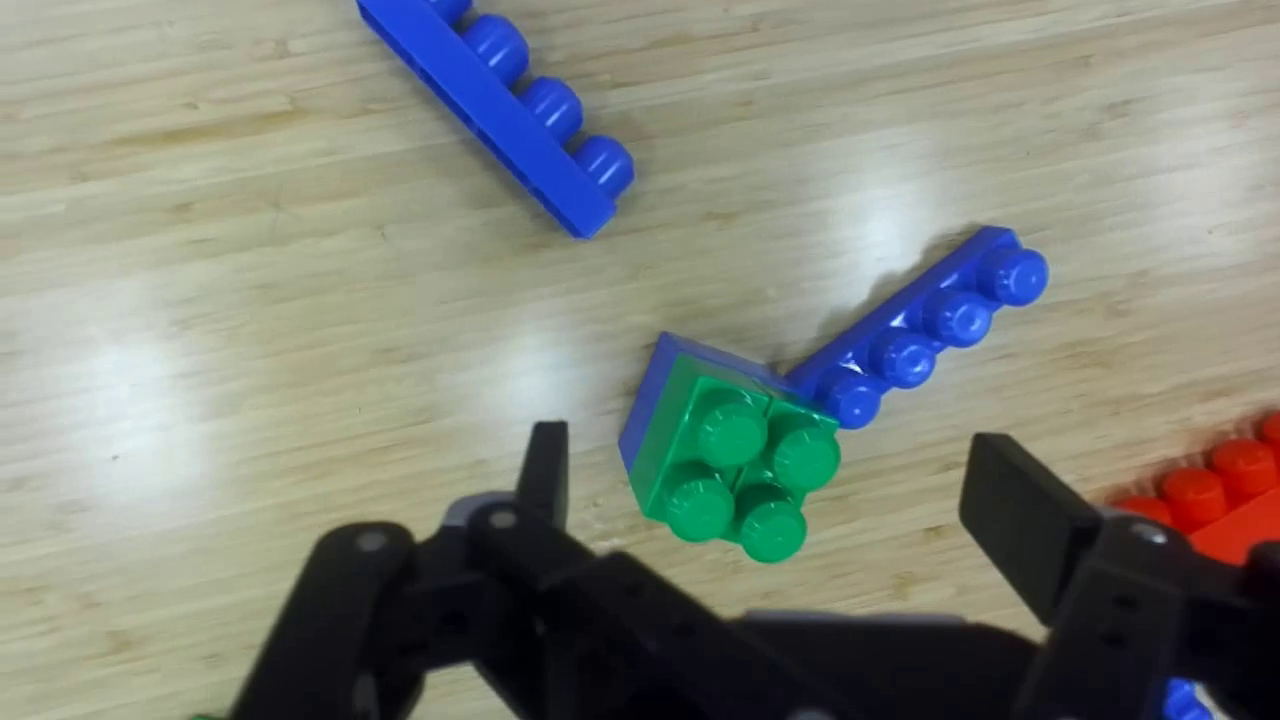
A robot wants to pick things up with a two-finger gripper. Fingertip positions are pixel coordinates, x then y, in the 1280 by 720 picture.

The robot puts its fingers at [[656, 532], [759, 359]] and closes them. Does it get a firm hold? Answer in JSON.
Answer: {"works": true}

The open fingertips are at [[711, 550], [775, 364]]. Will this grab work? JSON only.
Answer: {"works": true}

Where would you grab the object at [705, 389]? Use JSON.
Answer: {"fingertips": [[712, 548], [751, 361]]}

